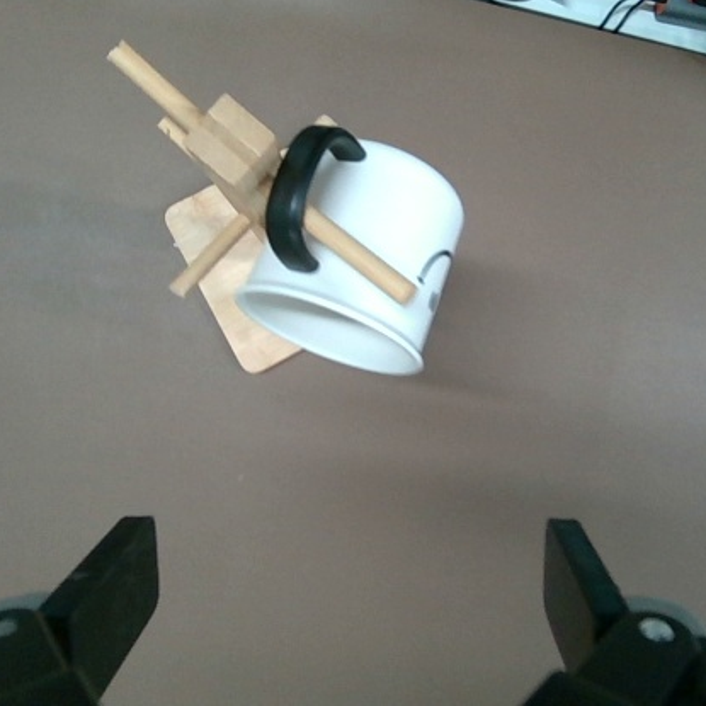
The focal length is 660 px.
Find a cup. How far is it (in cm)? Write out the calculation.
Pixel: (390, 199)
Endpoints: (318, 353), (416, 157)
Span in the image = √((416 - 318)² + (353 - 157)²) = 219 px
Physical span ≈ 10.5 cm
Depth = focal length · physical span / span in the image = 660 · 10.5 / 219 = 31.6 cm
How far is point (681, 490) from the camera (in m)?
0.599
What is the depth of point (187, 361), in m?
0.566
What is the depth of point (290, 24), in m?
0.588
